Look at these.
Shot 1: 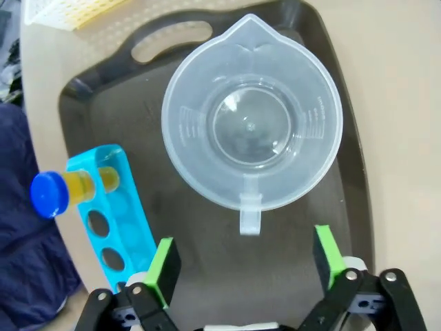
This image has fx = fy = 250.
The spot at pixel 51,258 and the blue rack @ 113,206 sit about 22.2 centimeters from each other.
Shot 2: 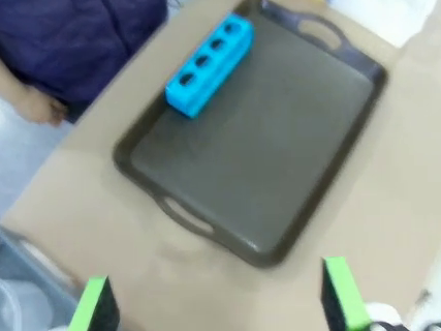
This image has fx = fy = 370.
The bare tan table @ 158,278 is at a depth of 49.4 centimeters.
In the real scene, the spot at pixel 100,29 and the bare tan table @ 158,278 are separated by 41.9 centimeters, point to point.
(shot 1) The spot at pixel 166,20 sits 19.6 centimeters from the camera.
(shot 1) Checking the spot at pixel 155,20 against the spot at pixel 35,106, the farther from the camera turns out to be the spot at pixel 35,106.
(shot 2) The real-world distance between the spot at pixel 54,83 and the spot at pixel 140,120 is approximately 25.3 centimeters.
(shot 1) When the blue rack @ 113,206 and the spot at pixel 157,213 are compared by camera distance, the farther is the spot at pixel 157,213.
